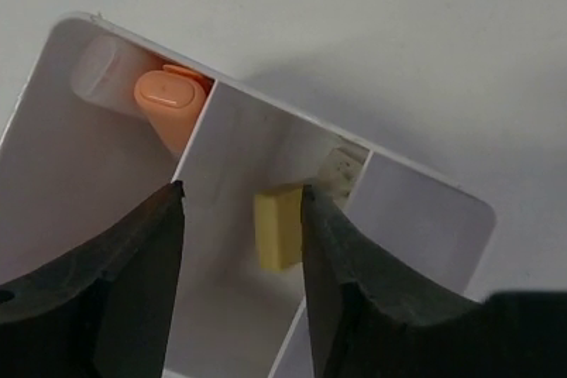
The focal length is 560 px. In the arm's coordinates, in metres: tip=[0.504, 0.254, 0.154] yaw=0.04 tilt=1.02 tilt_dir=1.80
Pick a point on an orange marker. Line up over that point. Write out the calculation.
Orange marker: at (168, 96)
Spot straight below the gripper: (330, 199)
Offset right in the picture ≈ -0.028 m
Offset up in the picture ≈ 0.032 m
Picture right, in the arm's axes = (cos(yaw), sin(yaw)) = (cos(0.04), sin(0.04)) = (0.999, 0.040)
Picture up, in the arm's axes = (-sin(yaw), cos(yaw)) = (-0.040, 0.999)
Move = offset right × picture right + offset up × picture up = -0.028 × (0.999, 0.040) + 0.032 × (-0.040, 0.999) = (-0.029, 0.031) m
Goal = tip + move = (0.504, 0.254) + (-0.029, 0.031) = (0.475, 0.285) m
Distance to move = √((-0.029)² + 0.031²) = 0.042 m
Lined up to begin with (within 0.02 m)? 0.042 ≥ 0.02, so no
